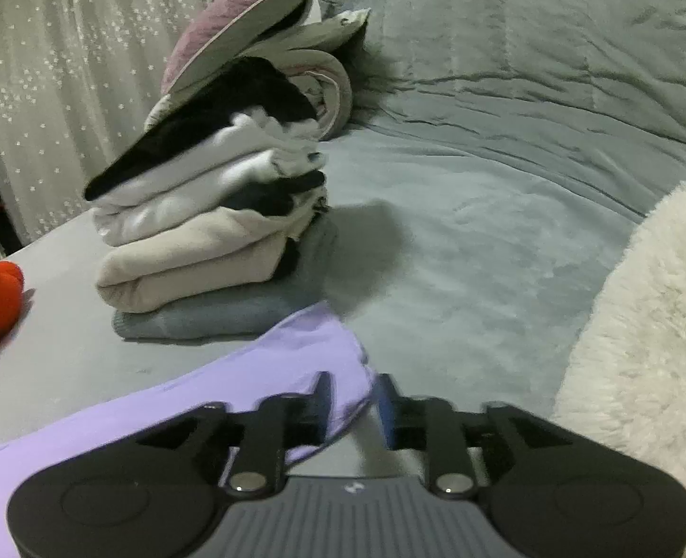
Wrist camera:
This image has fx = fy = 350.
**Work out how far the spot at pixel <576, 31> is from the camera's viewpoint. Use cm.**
About 25.1 cm

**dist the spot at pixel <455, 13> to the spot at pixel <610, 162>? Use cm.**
About 38.8 cm

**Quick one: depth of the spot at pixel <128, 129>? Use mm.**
About 1797 mm

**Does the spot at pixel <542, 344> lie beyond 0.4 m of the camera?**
No

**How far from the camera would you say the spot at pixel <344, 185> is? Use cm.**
About 46.5 cm

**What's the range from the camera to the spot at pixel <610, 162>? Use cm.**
About 25.0 cm

